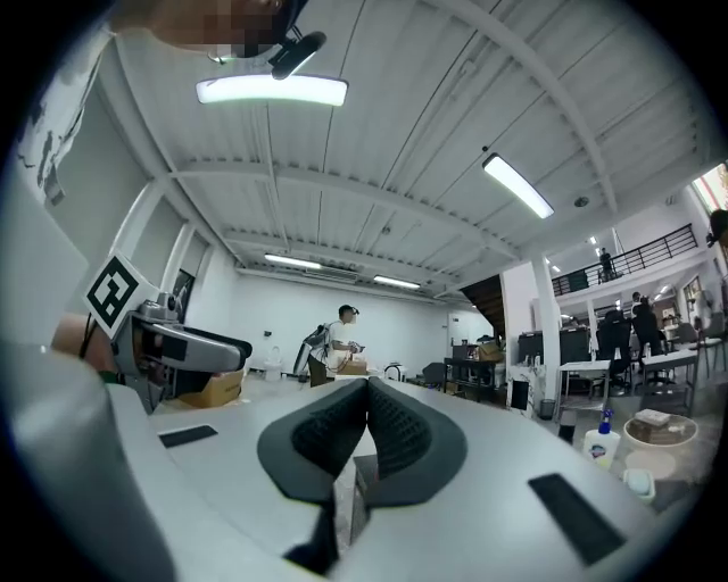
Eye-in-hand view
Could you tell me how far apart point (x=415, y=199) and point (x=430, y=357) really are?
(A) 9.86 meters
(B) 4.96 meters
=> B
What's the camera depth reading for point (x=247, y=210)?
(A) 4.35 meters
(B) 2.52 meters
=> B
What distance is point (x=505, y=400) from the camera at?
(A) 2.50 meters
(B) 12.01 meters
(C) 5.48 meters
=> A
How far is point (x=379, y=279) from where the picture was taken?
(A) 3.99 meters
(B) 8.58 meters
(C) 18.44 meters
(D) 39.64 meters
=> A
